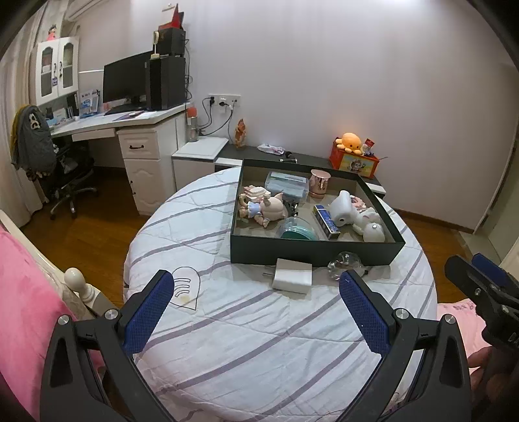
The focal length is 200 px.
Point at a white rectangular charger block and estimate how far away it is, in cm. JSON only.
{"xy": [292, 276], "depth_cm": 24.6}
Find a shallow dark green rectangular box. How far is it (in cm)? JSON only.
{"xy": [255, 243], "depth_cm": 25.2}
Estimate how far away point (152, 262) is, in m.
0.254
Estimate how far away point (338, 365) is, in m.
0.164
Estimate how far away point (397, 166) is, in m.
1.387
